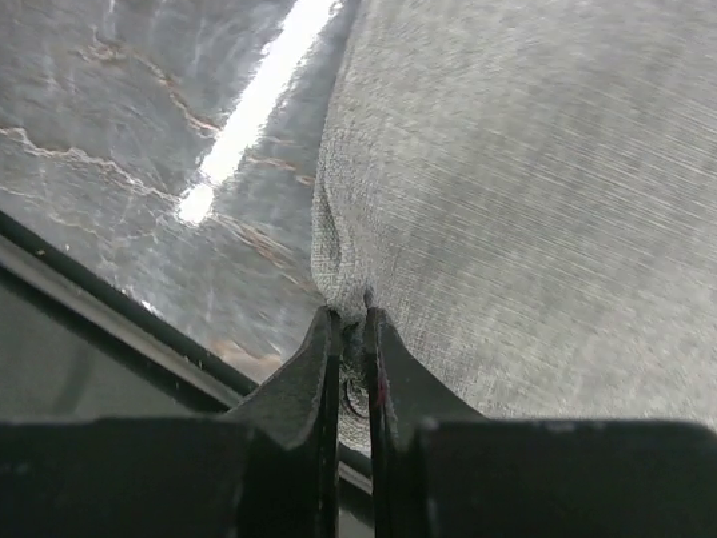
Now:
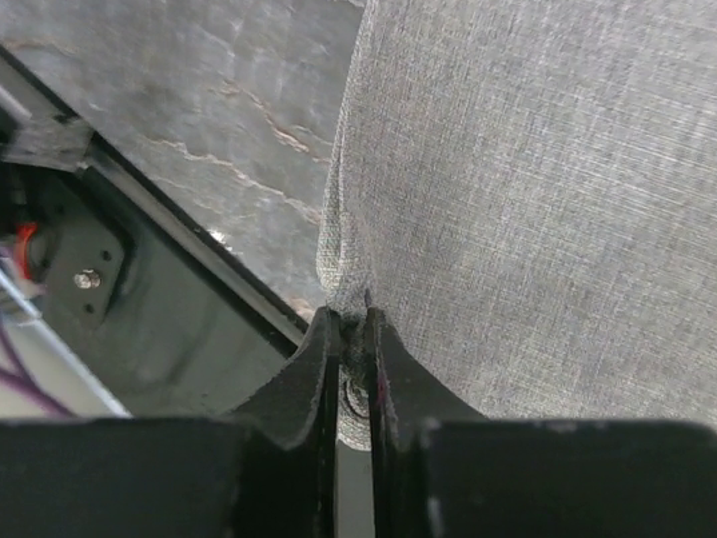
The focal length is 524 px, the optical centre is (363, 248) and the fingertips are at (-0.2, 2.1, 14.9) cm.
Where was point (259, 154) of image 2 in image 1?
[162, 150]
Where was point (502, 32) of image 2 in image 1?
[535, 13]
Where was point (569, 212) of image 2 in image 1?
[588, 224]
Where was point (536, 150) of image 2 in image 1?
[558, 153]
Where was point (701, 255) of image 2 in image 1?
[714, 270]
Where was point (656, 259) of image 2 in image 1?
[671, 275]
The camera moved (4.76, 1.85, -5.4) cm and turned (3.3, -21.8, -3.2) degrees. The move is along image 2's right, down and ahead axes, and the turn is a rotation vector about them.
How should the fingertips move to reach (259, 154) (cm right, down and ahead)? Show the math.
In image 1: (162, 150)
Lens distortion: small
Without the rotation = (162, 150) rotated by (-3.3, 21.8, 3.2) degrees = (376, 182)
Shift in x = 376 − 259 = 117 px
Pixels from centre = 376 − 363 = 13 px
Depth = (focal length × move right − pixels from centre × move ahead) ÷ shift = (524 × 4.76 − 13 × (-5.4)) ÷ 117 = (2494.24 − (-70.2)) ÷ 117 = 2564.44 ÷ 117 = 21.9 cm
Right of the camera = (x − centre x) × depth ÷ focal length = (259 − 363) × 21.9 ÷ 524 = -4.3 cm
Down from the camera = (y − centre y) × depth ÷ focal length = (154 − 248) × 21.9 ÷ 524 = -3.9 cm
From the fingertips = (right, down, depth) − fingertips = (-4.3, -3.9, 21.9) − (-0.2, 2.1, 14.9) = (-4.1, -6.0, 7.0) cm
Would the fingertips close on that exact spot? no
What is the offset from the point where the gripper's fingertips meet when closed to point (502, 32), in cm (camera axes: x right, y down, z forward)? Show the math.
In image 1: (535, 13)
Lens distortion: small
Without the rotation = (535, 13) rotated by (-3.3, 21.8, 3.2) degrees = (809, 16)
Shift in x = 809 − 502 = 307 px
Pixels from centre = 809 − 363 = 446 px
Depth = (focal length × move right − pixels from centre × move ahead) ÷ shift = (524 × 4.76 − 446 × (-5.4)) ÷ 307 = (2494.24 − (-2408.4)) ÷ 307 = 4902.64 ÷ 307 = 16.0 cm
Right of the camera = (x − centre x) × depth ÷ focal length = (502 − 363) × 16.0 ÷ 524 = 4.2 cm
Down from the camera = (y − centre y) × depth ÷ focal length = (32 − 248) × 16.0 ÷ 524 = -6.6 cm
From the fingertips = (right, down, depth) − fingertips = (4.2, -6.6, 16.0) − (-0.2, 2.1, 14.9) = (4.4, -8.7, 1.1) cm
Would the fingertips close on that exact spot? no
